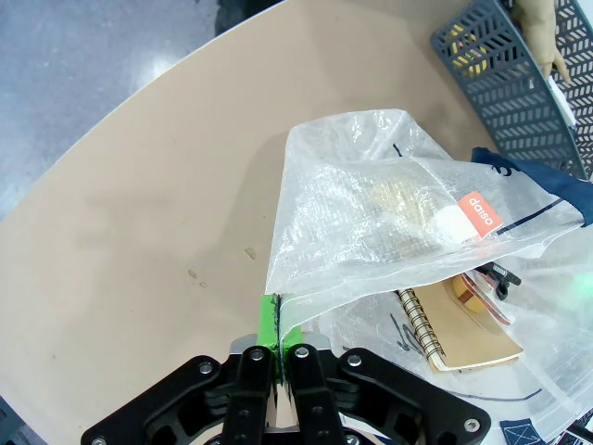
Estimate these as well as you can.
measured depth of the spot at pixel x=61, y=348	27.8 cm
the spot at pixel x=321, y=133 depth (from camera)	29.6 cm
nearer to lens (the spot at pixel x=208, y=335 / the spot at pixel x=252, y=413)	the spot at pixel x=252, y=413
